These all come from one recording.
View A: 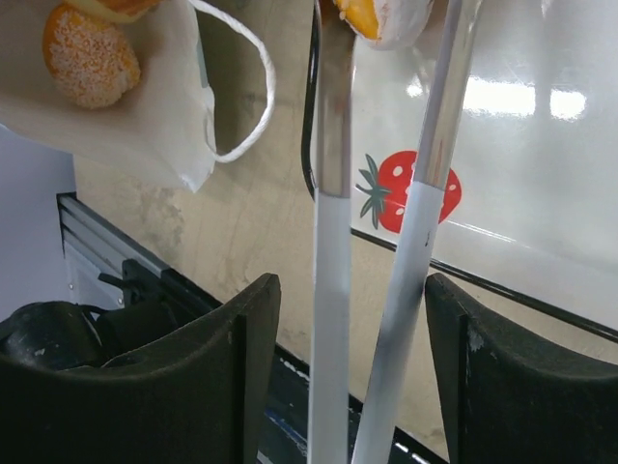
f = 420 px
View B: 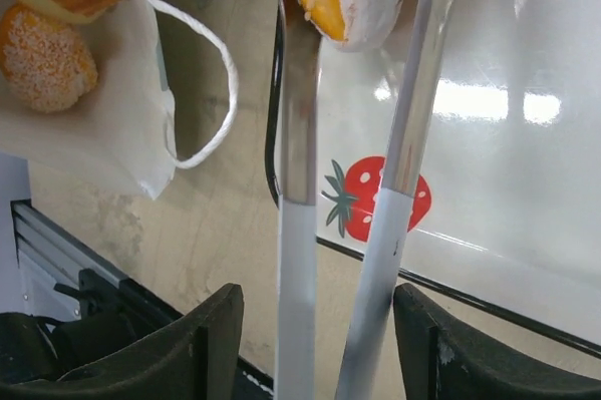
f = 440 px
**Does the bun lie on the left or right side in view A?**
Left.

